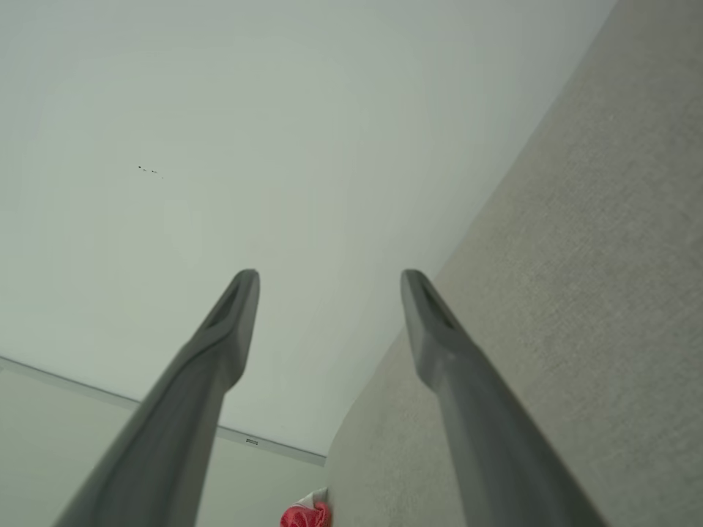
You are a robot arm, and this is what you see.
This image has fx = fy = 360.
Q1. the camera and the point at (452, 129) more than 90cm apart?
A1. no

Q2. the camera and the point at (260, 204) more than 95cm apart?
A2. no

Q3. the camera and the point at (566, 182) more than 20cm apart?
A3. yes

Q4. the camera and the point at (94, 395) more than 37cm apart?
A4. yes

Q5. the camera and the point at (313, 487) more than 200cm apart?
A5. no

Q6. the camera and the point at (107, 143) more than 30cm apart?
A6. yes

